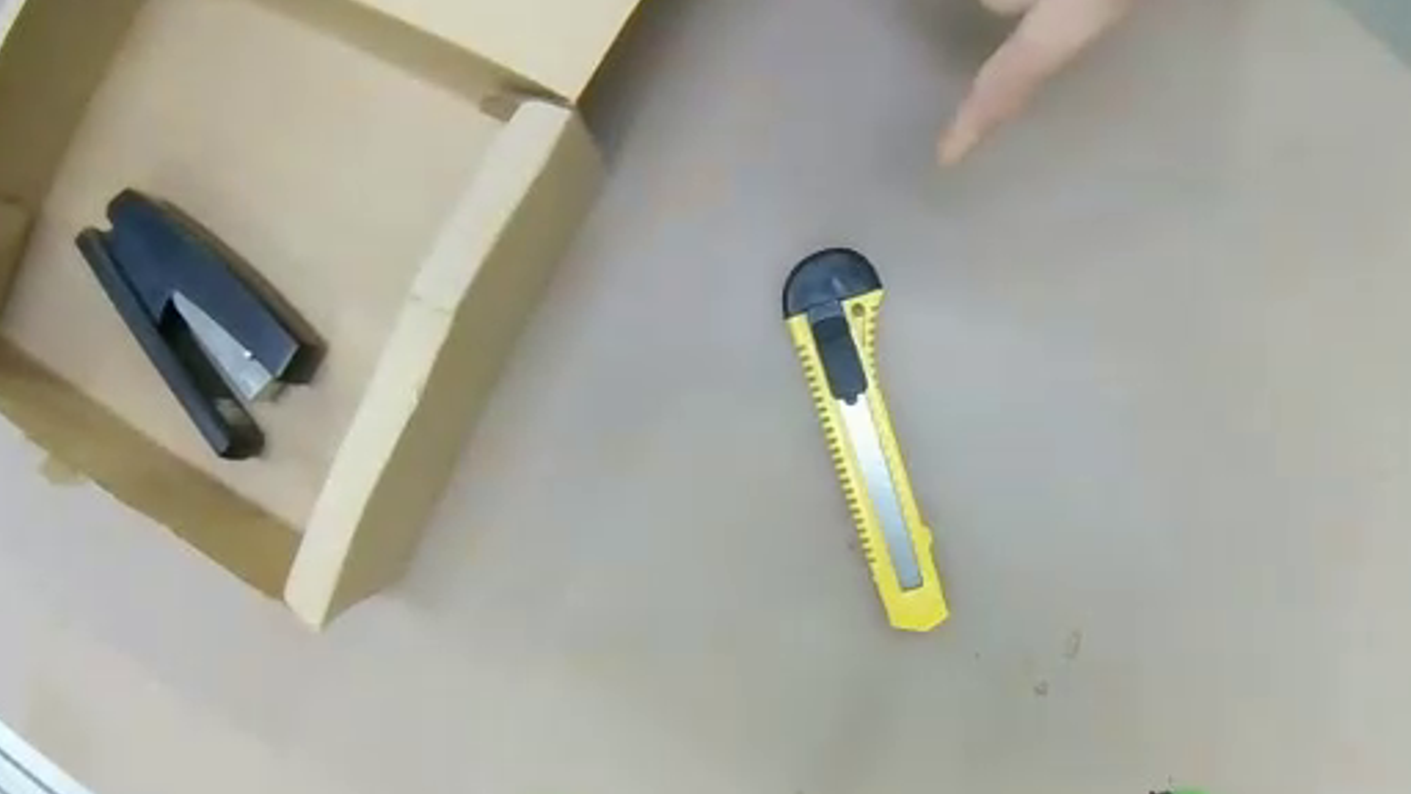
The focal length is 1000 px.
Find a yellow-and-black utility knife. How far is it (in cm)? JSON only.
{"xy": [863, 439], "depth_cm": 36.7}
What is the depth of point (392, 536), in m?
0.33
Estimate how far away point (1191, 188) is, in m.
0.37
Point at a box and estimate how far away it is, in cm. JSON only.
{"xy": [445, 329], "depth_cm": 27.4}
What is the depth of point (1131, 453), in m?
0.38
